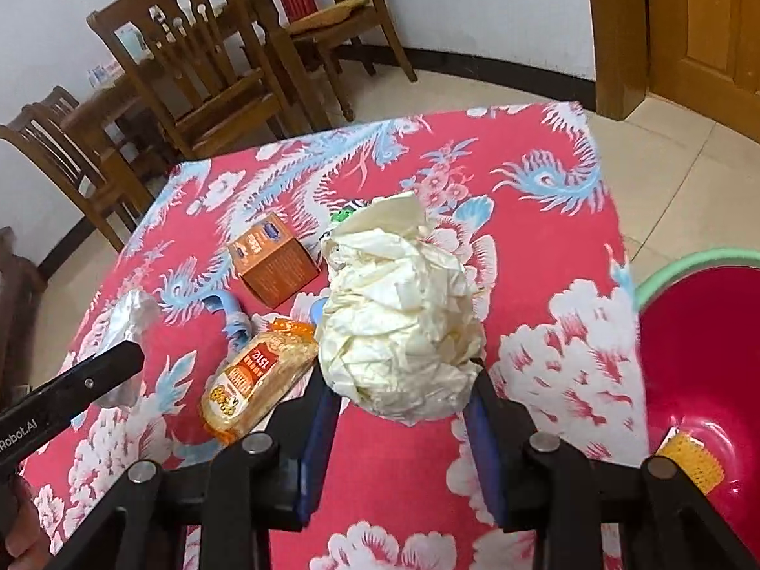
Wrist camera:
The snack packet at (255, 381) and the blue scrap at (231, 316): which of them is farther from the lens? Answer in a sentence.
The blue scrap is further away.

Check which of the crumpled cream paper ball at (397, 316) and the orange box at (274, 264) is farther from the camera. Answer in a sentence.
The orange box is more distant.

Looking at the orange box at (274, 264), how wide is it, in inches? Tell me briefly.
Maybe 2.0 inches.

